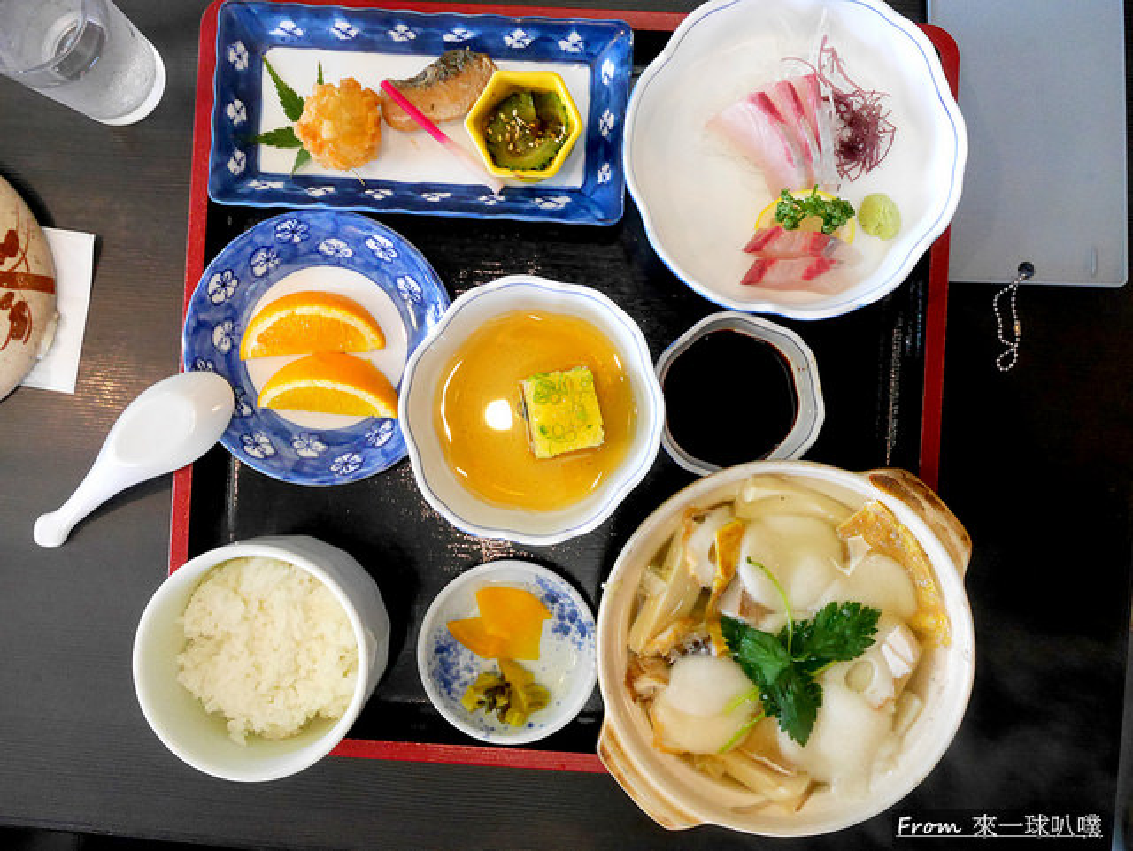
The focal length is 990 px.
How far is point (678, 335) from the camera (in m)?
0.573
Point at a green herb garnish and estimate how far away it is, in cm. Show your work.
Pixel: (799, 657)
Opposite edges: (758, 689), (871, 607)
Size in pixels = √((871 − 758)² + (689 − 607)²) = 140 px
Actual size ≈ 6.6 cm
Distance from the camera = focal length × actual size ÷ size in pixels = 990 × 6.6 ÷ 140 = 46.7 cm
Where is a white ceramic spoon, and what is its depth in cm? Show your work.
Pixel: (147, 444)
Opposite edges: (36, 538), (223, 379)
Size in pixels = √((223 − 36)² + (538 − 379)²) = 245 px
Actual size ≈ 13.2 cm
Distance from the camera = focal length × actual size ÷ size in pixels = 990 × 13.2 ÷ 245 = 53.3 cm
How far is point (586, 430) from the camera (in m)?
0.525
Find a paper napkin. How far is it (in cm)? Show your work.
Pixel: (68, 310)
Opposite edges: (55, 390), (75, 230)
Size in pixels = √((75 − 55)² + (390 − 230)²) = 161 px
Actual size ≈ 9.6 cm
Distance from the camera = focal length × actual size ÷ size in pixels = 990 × 9.6 ÷ 161 = 59.0 cm
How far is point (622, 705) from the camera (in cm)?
48.0
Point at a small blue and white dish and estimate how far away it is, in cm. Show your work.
Pixel: (310, 268)
Opposite edges: (285, 480), (331, 211)
Size in pixels = √((331 − 285)² + (480 − 211)²) = 273 px
Actual size ≈ 15.5 cm
Distance from the camera = focal length × actual size ÷ size in pixels = 990 × 15.5 ÷ 273 = 56.2 cm
